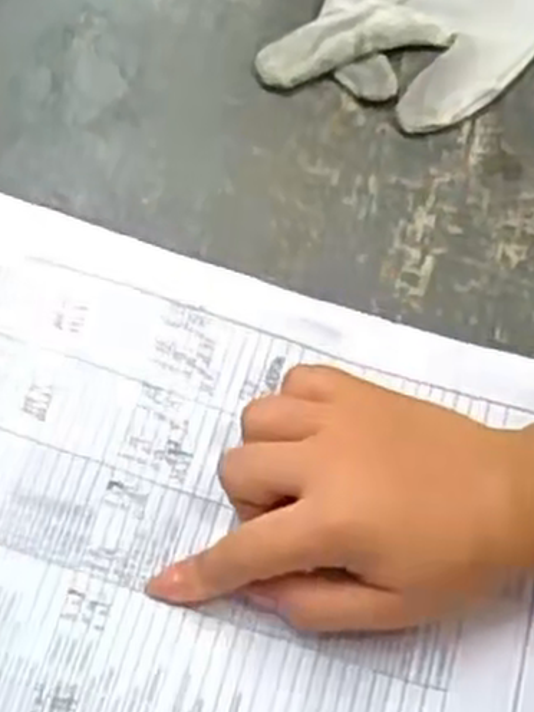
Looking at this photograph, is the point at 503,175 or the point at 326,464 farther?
the point at 503,175

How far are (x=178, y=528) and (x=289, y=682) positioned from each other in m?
0.069

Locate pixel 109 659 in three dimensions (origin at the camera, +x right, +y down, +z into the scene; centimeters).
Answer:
(-5.8, 11.1, 39.6)

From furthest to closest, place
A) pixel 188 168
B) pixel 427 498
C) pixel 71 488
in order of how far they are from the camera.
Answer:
pixel 188 168 > pixel 71 488 > pixel 427 498

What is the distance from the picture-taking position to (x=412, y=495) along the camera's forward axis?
1.197 ft

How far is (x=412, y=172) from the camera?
49.3 centimetres

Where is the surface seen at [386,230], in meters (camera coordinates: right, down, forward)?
(0.053, -0.056, 0.482)

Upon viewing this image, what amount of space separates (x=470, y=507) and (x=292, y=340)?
114 millimetres

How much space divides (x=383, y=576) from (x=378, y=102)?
230 mm

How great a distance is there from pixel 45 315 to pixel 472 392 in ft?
0.579

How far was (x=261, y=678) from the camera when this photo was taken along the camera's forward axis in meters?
0.398

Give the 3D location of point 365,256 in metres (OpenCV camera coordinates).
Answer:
(0.042, -0.044, 0.474)

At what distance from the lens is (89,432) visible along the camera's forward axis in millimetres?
422

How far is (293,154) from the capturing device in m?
0.491

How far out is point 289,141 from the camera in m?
0.494

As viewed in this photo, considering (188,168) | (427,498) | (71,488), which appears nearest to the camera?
(427,498)

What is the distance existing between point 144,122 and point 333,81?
0.299ft

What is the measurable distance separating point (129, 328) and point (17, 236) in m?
0.064

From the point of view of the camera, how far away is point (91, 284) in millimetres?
440

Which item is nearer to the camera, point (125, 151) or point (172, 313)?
point (172, 313)

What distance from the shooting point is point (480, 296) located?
0.473 m

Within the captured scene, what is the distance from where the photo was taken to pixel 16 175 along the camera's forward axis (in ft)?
1.553

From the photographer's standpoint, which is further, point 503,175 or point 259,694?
point 503,175
